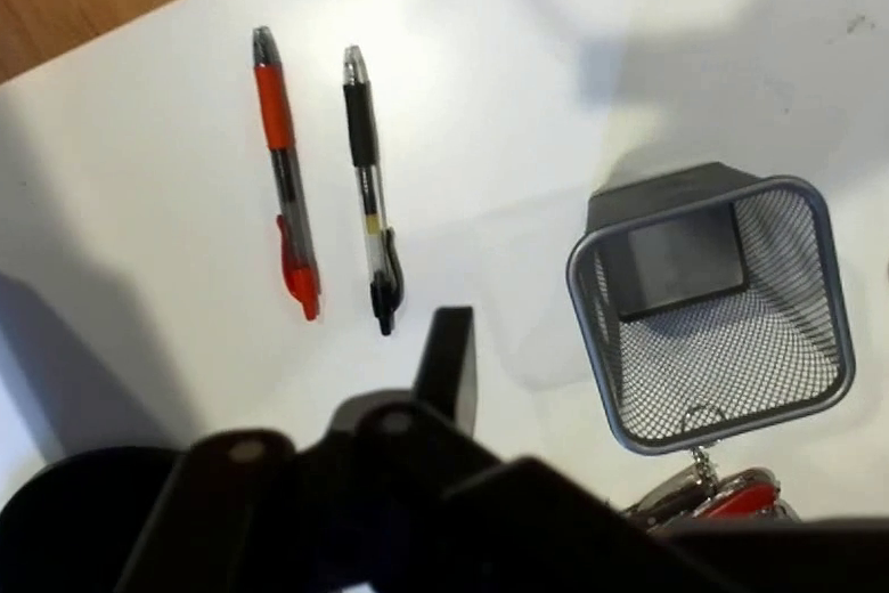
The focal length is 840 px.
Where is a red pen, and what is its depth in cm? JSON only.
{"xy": [285, 167], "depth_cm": 39.7}
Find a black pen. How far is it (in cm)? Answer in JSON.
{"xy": [365, 160], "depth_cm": 39.7}
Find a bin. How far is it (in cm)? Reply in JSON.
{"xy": [719, 338], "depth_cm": 41.5}
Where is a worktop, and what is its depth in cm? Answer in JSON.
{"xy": [514, 97], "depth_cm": 39.7}
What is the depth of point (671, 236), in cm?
41.8
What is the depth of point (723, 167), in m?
0.399
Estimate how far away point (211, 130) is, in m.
0.399
